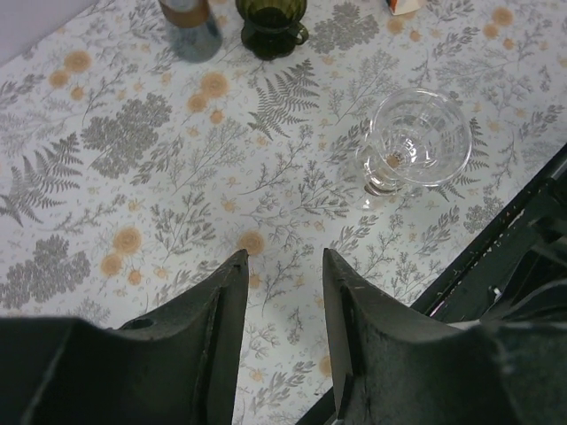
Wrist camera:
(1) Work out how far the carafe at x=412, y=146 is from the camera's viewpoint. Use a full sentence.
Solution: Measured from the camera, the carafe at x=412, y=146 is 16 inches away.
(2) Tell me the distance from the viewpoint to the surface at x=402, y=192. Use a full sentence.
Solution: The distance between the camera and the surface at x=402, y=192 comes out to 22 inches.
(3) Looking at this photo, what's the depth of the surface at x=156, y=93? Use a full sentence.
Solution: From where the picture was taken, the surface at x=156, y=93 is about 22 inches away.
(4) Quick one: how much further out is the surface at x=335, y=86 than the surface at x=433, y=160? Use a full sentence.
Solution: The range offset of the surface at x=335, y=86 beyond the surface at x=433, y=160 is 8 inches.
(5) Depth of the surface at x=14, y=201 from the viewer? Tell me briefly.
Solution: The surface at x=14, y=201 is at a depth of 20 inches.
